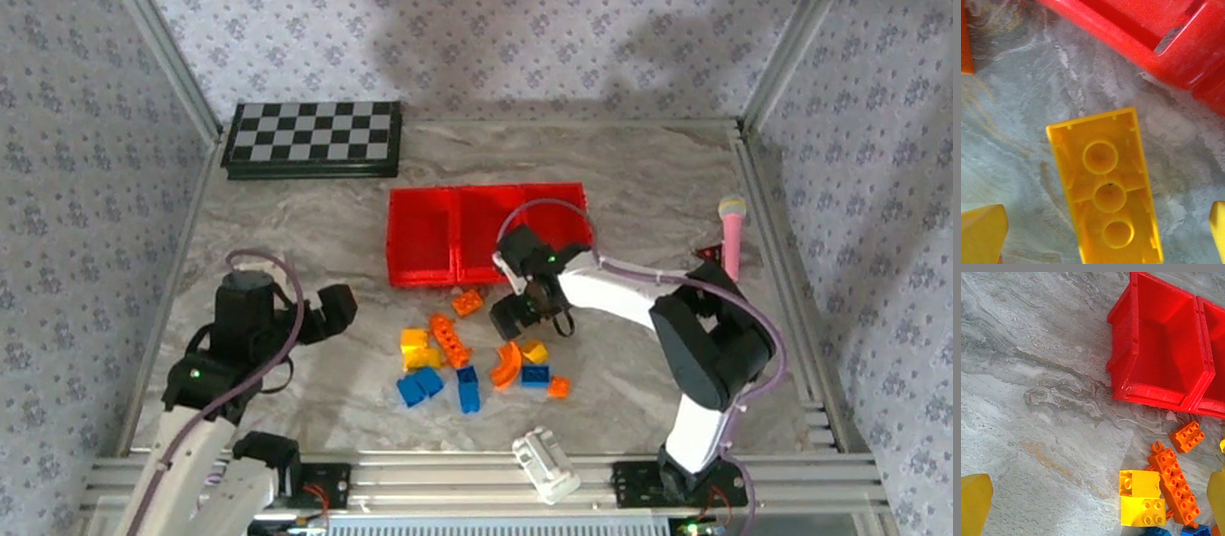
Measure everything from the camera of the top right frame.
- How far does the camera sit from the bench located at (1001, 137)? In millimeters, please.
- ~100 mm
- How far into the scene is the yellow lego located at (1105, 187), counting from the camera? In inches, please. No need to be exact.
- ~3 in
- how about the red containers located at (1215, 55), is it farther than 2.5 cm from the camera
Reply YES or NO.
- YES
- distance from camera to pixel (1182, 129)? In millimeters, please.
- ~97 mm
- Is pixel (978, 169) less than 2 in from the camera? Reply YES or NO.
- NO
